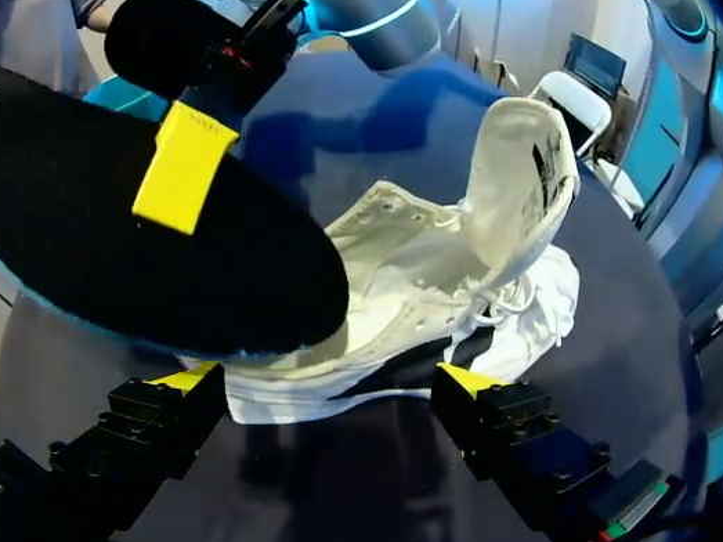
Tell me which of the spot at pixel column 398, row 432 and the spot at pixel column 248, row 257 sits nearer to the lens.
=> It's the spot at pixel column 248, row 257.
How far is the spot at pixel column 555, row 215 to the spot at pixel column 248, row 257?
=> 9.4cm
Determine whether the spot at pixel column 407, row 129 is located at a distance greater than 70cm from the camera. True or false?
=> False.
